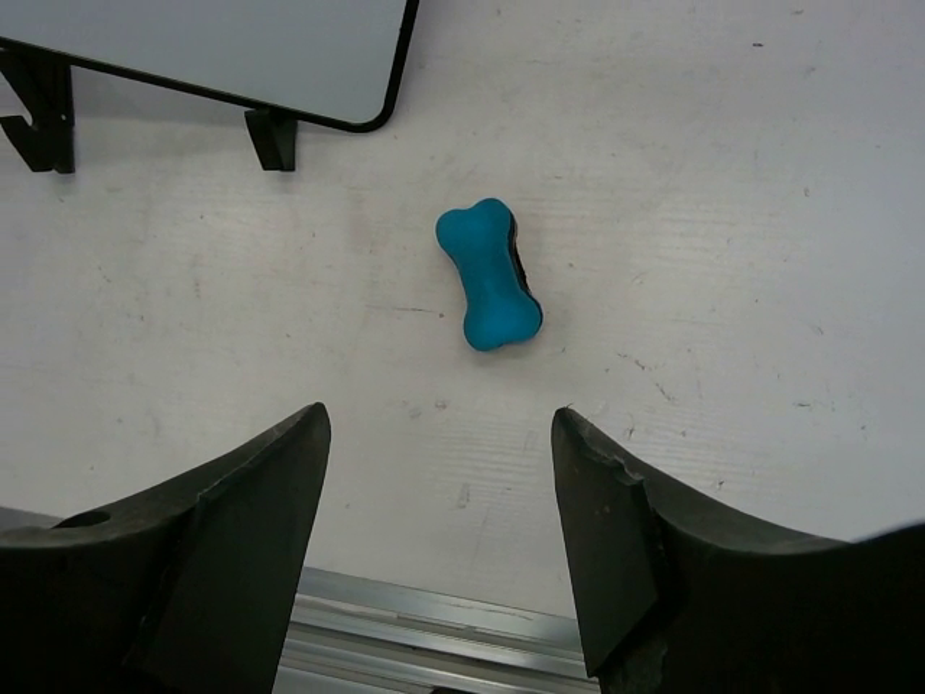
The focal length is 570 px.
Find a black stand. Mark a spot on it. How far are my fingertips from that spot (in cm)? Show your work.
Where the fingertips would meet: pixel (438, 418), depth ~ 14.9 cm
Black stand: pixel (270, 129), depth ~ 28.8 cm
Forward = object depth - fingertip depth = 28.8 - 14.9 = 13.9 cm
Right of the fingertips ~ -9.2 cm
Down from the fingertips ~ -13.2 cm
Total distance = sqrt(forward**2 + right**2 + down**2) = sqrt(13.9**2 + (-9.2)**2 + (-13.2)**2) = 21.3 cm
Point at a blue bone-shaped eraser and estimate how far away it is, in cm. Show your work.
Location: (477, 237)
Edge pixels: (470, 208), (508, 341)
Size in pixels = sqrt((508 - 470)**2 + (341 - 208)**2) = 138 px
Actual size ~ 6.8 cm
Depth = focal length * actual size / size in pixels = 570 * 6.8 / 138 = 28.1 cm
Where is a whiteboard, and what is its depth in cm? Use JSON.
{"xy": [320, 58], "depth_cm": 27.4}
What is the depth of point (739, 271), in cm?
27.7
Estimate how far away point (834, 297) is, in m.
0.270
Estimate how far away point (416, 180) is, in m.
0.304
